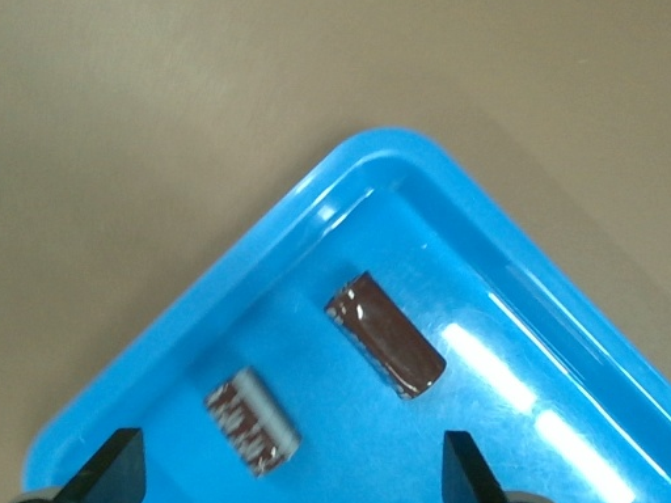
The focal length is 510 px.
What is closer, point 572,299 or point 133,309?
point 572,299

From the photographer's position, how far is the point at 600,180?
27.3cm

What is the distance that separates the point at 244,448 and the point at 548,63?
25.2cm

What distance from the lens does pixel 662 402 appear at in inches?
9.32

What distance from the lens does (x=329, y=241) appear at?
0.27 metres

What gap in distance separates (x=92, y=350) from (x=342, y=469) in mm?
147

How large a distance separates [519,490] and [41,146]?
312mm

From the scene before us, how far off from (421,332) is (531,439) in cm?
8.8

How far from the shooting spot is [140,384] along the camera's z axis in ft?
0.78

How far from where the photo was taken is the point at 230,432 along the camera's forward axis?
0.23 metres

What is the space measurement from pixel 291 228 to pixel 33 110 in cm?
15.9

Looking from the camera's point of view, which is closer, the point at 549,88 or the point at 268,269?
the point at 268,269

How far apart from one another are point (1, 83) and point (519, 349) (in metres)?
0.31

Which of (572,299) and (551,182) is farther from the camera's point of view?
(551,182)

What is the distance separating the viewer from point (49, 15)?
27.2 centimetres

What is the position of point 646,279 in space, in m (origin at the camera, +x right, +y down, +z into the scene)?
(0.166, 0.015, 0.272)

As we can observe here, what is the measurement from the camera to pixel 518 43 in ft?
0.91

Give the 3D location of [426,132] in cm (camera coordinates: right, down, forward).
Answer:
(4.8, -6.3, 27.3)

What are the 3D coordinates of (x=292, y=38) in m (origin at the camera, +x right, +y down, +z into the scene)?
(-0.023, -0.114, 0.274)

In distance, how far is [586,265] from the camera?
0.27 meters

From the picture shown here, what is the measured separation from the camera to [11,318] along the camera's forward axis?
26.4 centimetres
